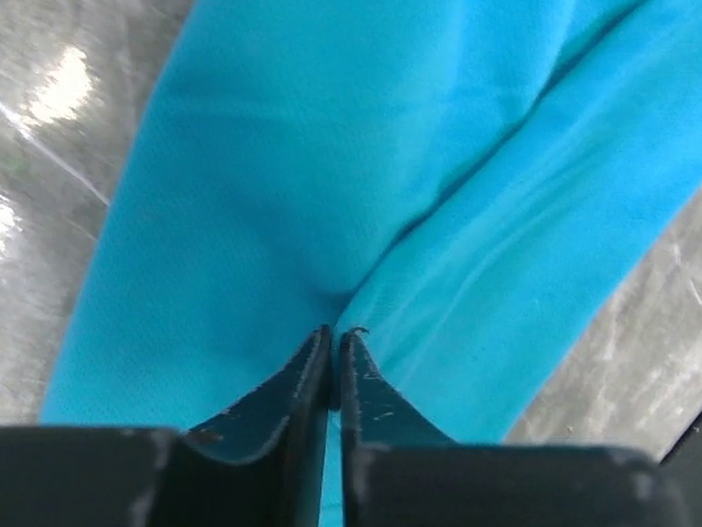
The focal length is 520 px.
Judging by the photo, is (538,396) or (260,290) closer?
(260,290)

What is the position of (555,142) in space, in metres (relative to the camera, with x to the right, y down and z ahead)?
(0.065, -0.038, 0.166)

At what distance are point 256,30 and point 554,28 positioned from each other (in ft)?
0.289

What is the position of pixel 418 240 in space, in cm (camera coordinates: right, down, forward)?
(2.1, -0.7, 15.9)

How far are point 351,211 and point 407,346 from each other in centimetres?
5.3

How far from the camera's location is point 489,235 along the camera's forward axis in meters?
0.171

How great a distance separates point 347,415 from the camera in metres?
0.087

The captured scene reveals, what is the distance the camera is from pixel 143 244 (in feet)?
0.455

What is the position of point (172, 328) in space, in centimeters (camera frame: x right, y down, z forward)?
(-5.1, 1.9, 14.8)

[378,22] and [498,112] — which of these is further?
[498,112]

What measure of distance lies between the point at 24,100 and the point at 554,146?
0.150 meters

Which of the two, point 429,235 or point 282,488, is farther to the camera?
point 429,235

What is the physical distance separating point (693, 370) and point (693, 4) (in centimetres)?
17.8

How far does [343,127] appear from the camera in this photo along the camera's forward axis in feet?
0.456

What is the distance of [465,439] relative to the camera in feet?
0.670

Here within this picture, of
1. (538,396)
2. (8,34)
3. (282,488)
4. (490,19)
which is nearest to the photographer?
(282,488)

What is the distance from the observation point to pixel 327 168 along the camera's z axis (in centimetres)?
14.2

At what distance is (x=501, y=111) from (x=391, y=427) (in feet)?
0.377

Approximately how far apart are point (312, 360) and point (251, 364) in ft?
0.154

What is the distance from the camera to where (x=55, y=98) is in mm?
132

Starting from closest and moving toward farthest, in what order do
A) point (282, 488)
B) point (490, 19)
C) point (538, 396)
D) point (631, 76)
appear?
point (282, 488), point (490, 19), point (631, 76), point (538, 396)

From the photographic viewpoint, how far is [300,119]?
0.136m

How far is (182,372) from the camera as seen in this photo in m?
0.152
